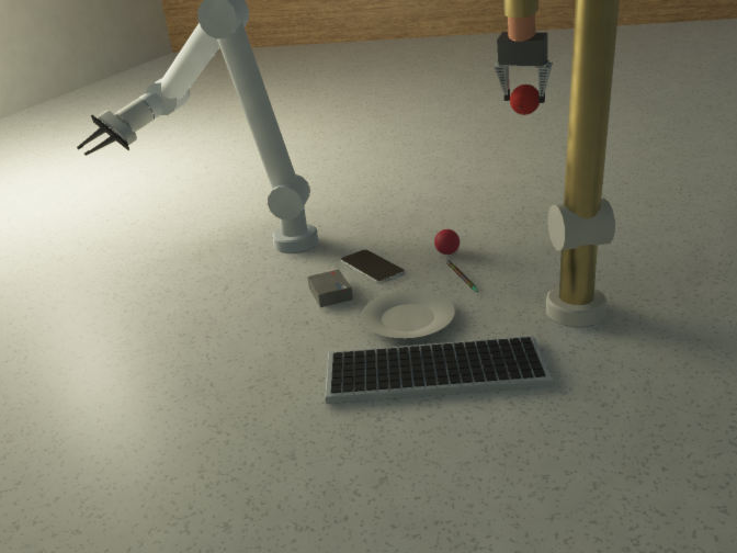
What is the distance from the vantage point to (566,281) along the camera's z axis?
47.20 inches

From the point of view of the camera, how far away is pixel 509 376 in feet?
3.530

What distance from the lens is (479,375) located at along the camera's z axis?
3.544 feet

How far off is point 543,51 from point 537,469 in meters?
0.769

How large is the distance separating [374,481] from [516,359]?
33.6cm

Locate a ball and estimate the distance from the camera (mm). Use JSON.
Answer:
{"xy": [446, 241], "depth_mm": 1476}

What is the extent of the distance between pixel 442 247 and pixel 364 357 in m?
0.415

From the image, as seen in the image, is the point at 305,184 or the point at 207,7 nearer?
the point at 207,7

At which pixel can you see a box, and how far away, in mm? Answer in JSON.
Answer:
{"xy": [330, 288], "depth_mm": 1360}

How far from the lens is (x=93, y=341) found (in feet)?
4.314

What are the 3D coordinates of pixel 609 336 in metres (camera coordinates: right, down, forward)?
(0.415, 0.103, 1.175)

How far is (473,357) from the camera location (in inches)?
44.37

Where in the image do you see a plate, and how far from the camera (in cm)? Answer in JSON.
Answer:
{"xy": [407, 314], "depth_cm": 129.2}

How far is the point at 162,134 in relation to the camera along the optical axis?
2702 mm

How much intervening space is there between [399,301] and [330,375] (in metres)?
0.270

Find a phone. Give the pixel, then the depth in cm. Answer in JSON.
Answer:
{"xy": [372, 267], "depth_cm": 147.3}

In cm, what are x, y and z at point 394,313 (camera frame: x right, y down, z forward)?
(4.9, 7.1, 130.0)

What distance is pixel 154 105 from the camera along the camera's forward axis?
1661mm

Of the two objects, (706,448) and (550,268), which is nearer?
(706,448)

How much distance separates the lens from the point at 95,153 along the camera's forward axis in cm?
254.7

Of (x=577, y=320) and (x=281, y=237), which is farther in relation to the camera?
(x=281, y=237)
